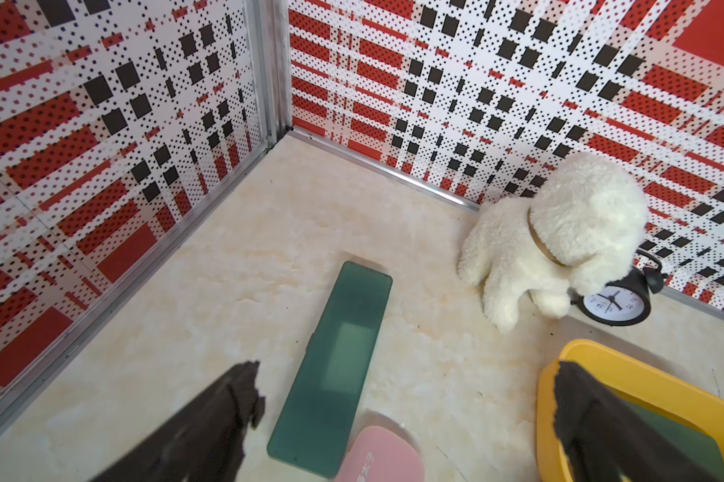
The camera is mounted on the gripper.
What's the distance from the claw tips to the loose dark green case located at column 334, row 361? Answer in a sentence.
The gap from the gripper tips to the loose dark green case located at column 334, row 361 is around 0.269 m.
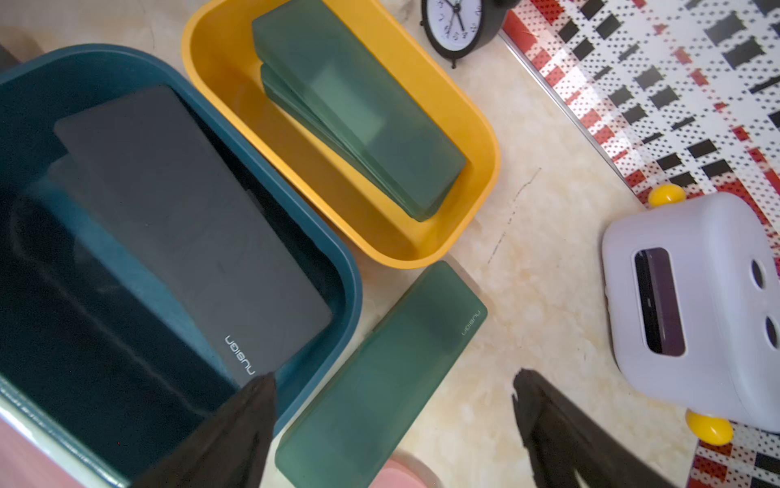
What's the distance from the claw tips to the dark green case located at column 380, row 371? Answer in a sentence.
The gap from the gripper tips to the dark green case located at column 380, row 371 is around 0.143 m.
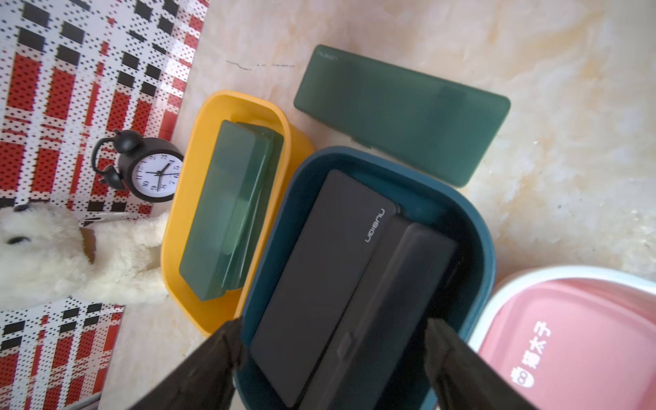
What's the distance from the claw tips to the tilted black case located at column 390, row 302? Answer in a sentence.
The gap from the gripper tips to the tilted black case located at column 390, row 302 is around 0.077 m.
